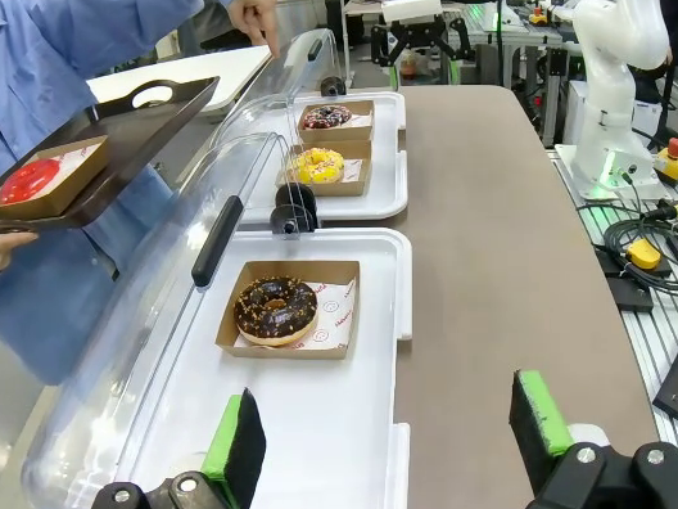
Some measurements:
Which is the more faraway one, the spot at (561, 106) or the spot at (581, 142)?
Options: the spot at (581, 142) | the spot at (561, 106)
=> the spot at (561, 106)
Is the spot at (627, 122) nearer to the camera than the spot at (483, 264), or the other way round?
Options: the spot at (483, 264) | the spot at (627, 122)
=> the spot at (483, 264)
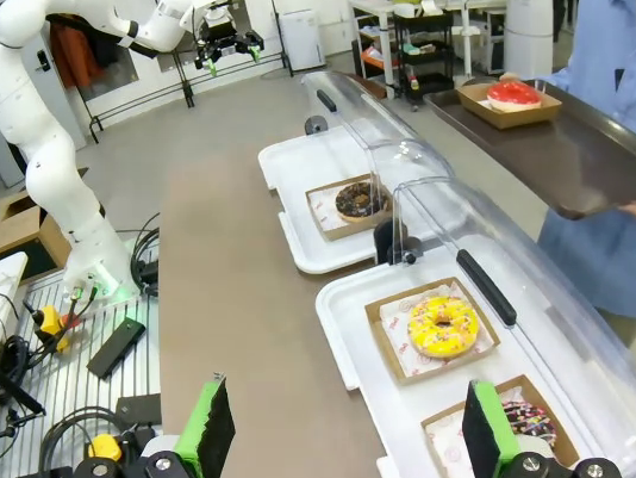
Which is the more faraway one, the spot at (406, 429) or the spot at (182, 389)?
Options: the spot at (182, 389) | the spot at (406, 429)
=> the spot at (182, 389)
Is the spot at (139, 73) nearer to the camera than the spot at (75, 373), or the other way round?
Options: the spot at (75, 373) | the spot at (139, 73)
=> the spot at (75, 373)
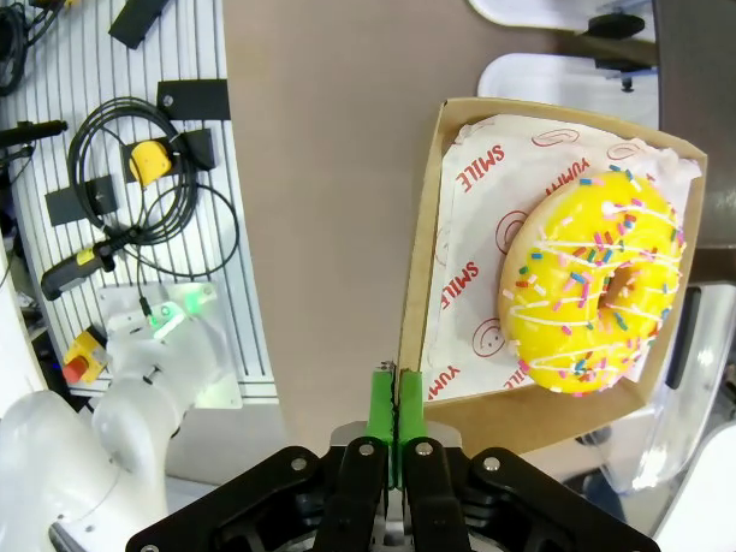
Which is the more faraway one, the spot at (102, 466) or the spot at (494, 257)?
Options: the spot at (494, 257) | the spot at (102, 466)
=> the spot at (102, 466)
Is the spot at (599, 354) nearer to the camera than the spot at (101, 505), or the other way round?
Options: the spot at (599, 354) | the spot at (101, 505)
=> the spot at (599, 354)
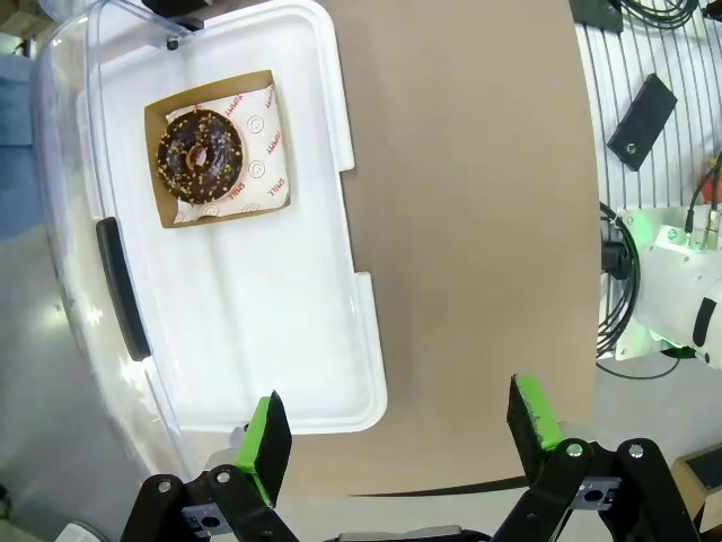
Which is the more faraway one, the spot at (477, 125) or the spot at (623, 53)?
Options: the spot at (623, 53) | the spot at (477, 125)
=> the spot at (623, 53)
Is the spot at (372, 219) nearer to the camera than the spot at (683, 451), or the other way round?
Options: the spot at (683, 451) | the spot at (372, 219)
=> the spot at (372, 219)
